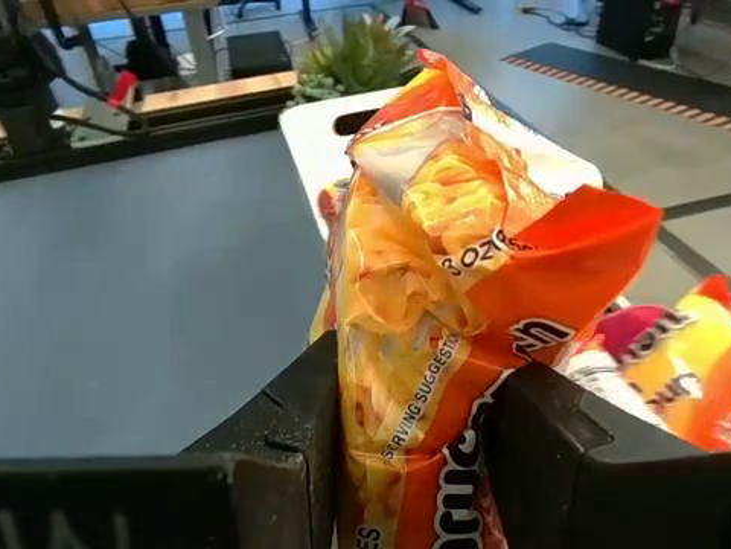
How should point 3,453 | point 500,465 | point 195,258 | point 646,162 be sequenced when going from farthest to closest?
1. point 646,162
2. point 195,258
3. point 3,453
4. point 500,465

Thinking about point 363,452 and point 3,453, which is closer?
point 363,452

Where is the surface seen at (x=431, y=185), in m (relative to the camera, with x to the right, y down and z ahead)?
(0.012, -0.016, 0.089)

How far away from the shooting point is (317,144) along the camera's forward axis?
0.382m

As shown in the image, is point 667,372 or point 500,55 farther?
point 500,55

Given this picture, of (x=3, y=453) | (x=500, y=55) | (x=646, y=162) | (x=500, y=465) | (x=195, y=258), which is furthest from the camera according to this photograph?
(x=500, y=55)

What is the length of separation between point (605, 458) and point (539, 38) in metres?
3.919

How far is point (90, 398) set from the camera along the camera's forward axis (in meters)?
0.286

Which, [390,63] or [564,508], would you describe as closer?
[564,508]

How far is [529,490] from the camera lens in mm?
74

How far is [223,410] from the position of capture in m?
0.274

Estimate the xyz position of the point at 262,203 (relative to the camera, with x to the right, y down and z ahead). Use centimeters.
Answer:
(-9.1, -6.3, 44.1)

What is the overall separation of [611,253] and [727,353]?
0.130 meters

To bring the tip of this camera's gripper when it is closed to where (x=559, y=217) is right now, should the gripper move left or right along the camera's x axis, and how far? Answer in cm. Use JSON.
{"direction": "right", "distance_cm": 1.9}

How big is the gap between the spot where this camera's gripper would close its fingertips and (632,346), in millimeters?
124

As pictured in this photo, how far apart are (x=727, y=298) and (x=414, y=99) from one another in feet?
0.513

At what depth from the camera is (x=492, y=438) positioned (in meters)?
0.087

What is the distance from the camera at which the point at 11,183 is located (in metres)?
0.506

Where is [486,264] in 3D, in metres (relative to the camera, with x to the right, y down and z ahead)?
(0.019, -0.002, 0.076)

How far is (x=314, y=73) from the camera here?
0.470m

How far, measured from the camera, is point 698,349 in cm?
17.3

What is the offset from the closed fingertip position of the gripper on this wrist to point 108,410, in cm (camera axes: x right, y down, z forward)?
(-15.6, 5.8, 16.9)

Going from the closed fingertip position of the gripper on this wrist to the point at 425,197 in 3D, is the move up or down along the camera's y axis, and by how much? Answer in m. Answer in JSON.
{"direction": "up", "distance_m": 0.032}

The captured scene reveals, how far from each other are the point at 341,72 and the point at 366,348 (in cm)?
41.8

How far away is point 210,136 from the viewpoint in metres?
0.548

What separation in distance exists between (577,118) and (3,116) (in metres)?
2.548

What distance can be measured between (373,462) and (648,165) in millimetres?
2368
